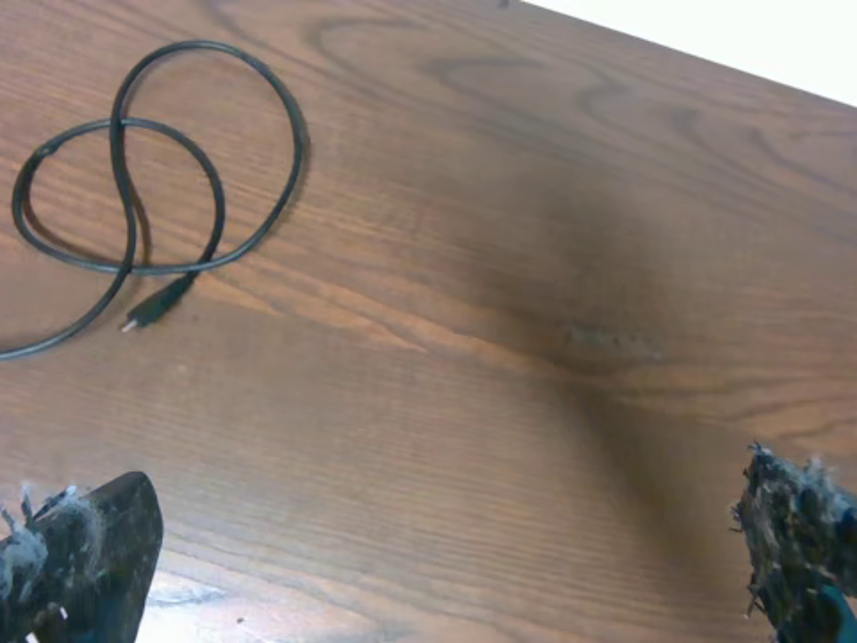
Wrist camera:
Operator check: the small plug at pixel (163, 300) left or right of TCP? left
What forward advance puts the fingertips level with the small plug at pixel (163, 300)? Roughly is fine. roughly 30 cm
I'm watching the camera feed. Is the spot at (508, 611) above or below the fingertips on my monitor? below
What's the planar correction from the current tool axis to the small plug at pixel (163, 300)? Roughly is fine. 19 cm to the left, 8 cm down
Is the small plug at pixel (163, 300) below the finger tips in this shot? no
